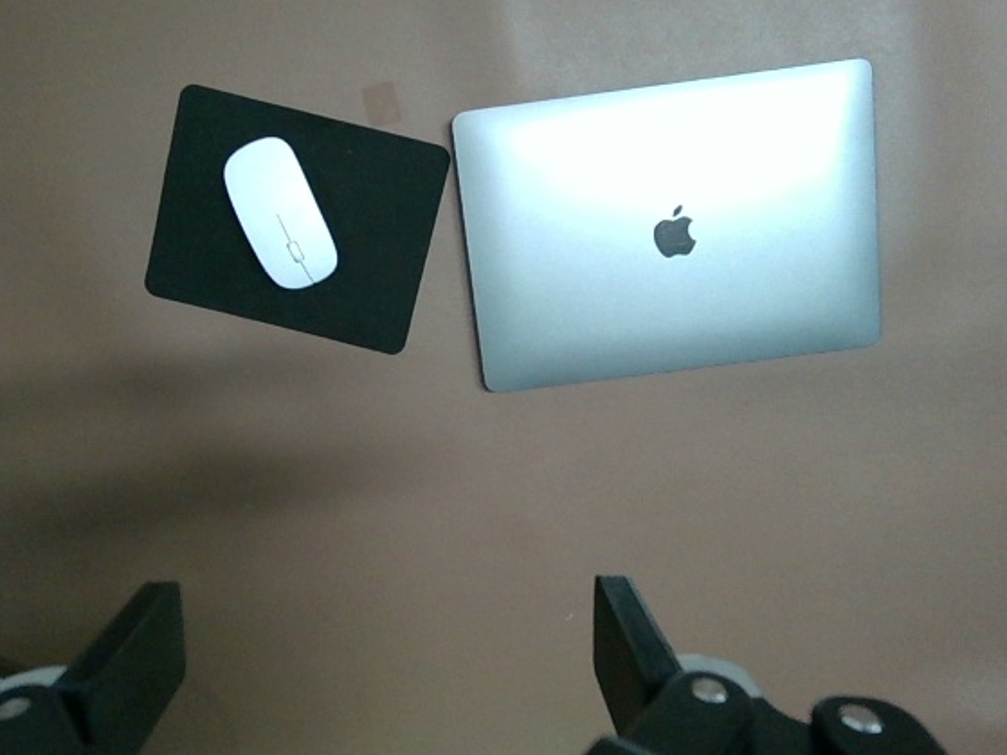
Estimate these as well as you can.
width of the laptop in scene = 20.9 cm
the laptop long side = 30.3 cm
the laptop camera range = 51.4 cm
